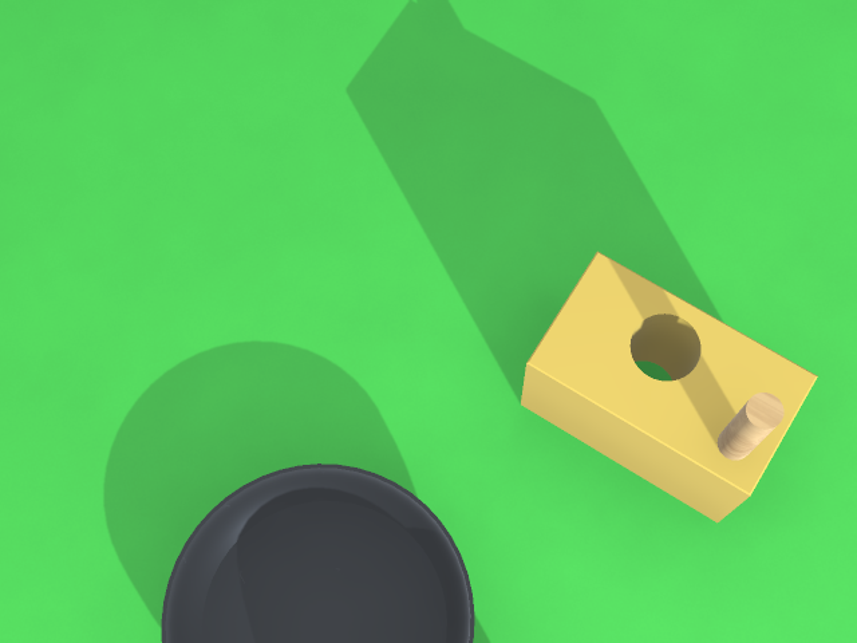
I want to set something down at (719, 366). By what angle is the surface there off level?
0 deg
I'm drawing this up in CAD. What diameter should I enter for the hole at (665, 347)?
2.1cm
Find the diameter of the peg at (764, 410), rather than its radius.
1.0cm
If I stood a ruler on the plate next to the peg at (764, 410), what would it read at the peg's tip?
4.1cm
